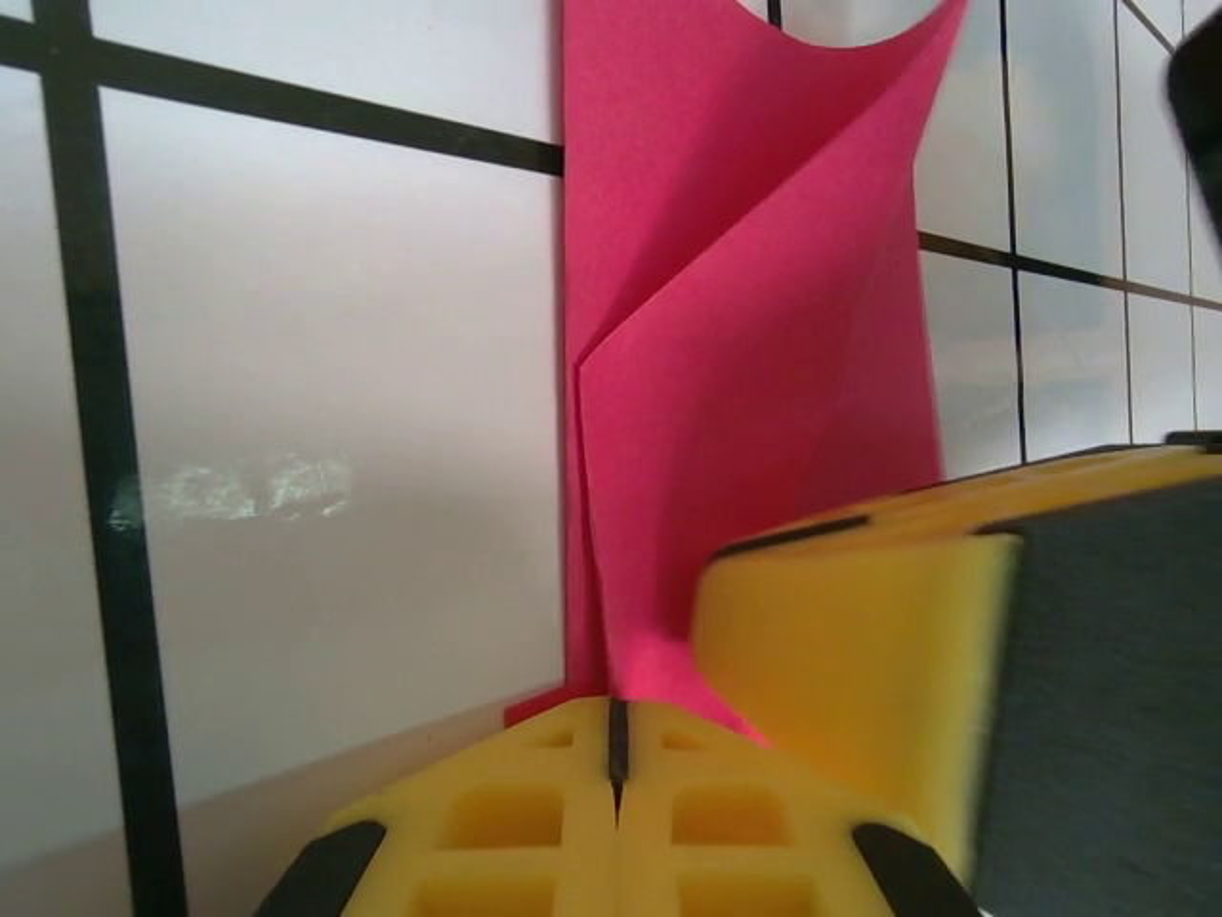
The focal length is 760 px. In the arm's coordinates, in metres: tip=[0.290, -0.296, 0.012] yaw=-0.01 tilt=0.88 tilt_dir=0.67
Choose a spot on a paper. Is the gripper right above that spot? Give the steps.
Paper: pixel (747, 323)
Spot straight below the gripper: (589, 728)
Offset right in the picture ≈ 0.029 m
Offset up in the picture ≈ 0.056 m
Picture right, in the arm's axes = (cos(yaw), sin(yaw)) = (cos(-0.01), sin(-0.01)) = (1.000, -0.010)
Picture up, in the arm's axes = (-sin(yaw), cos(yaw)) = (0.010, 1.000)
Move = offset right × picture right + offset up × picture up = 0.029 × (1.000, -0.010) + 0.056 × (0.010, 1.000) = (0.030, 0.056) m
Target = tip + move = (0.290, -0.296) + (0.030, 0.056) = (0.320, -0.240) m
Distance to move = √(0.030² + 0.056²) = 0.064 m
Lined up (within 0.02 m)? 0.064 ≥ 0.02, so no
